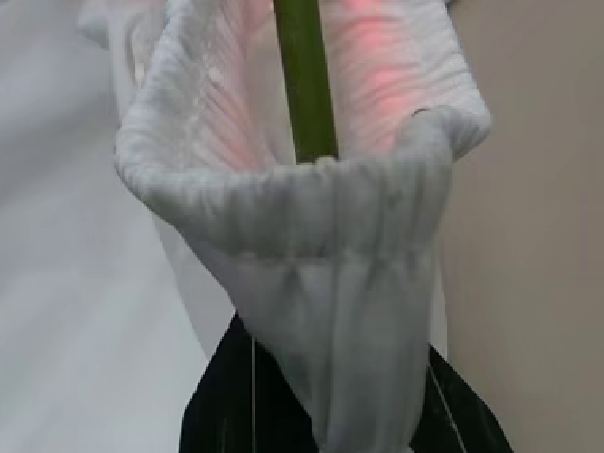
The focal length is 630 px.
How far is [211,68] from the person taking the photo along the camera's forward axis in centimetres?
7.8

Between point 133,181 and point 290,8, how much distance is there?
3.5 centimetres

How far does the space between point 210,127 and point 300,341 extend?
0.099 feet

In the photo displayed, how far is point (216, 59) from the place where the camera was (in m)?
0.079

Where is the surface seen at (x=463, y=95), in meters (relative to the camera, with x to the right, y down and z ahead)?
(0.019, -0.016, 0.078)

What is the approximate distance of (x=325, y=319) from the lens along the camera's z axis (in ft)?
0.187

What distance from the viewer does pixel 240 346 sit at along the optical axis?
71mm

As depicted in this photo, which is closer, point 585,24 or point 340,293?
point 340,293

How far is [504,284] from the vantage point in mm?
211

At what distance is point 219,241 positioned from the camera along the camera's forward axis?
5.6 cm

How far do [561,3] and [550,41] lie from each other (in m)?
0.020

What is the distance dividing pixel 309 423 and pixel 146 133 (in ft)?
0.110

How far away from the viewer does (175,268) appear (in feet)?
0.601

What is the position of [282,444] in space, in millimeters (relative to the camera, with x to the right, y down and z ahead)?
(-2, 21, 59)

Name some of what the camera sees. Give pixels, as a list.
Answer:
- hanger wire (298, 29)
- elastic (362, 284)

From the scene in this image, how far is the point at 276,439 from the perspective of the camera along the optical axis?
0.195 ft
